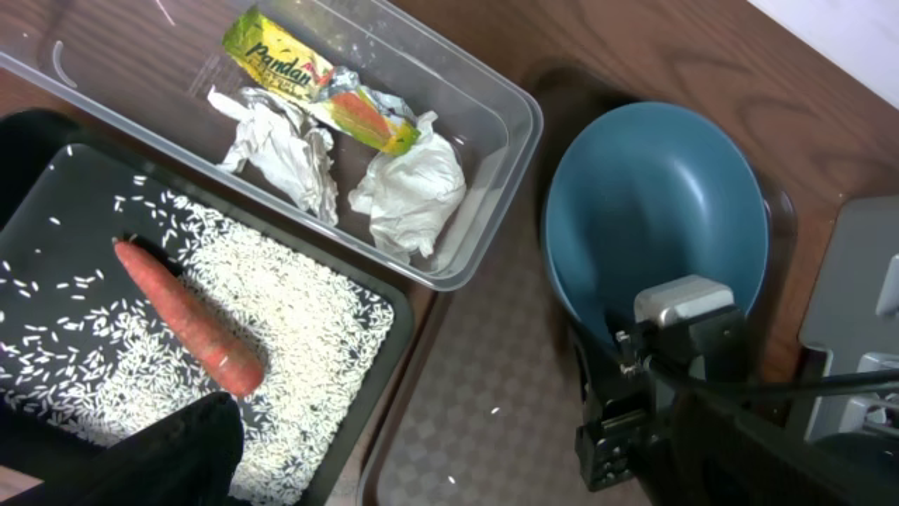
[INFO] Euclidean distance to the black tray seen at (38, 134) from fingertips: 12.8 inches
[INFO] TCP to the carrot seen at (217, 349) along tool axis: 6.4 inches
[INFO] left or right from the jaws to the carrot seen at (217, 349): left
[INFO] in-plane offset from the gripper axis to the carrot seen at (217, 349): 6.0 inches to the left, 4.4 inches down
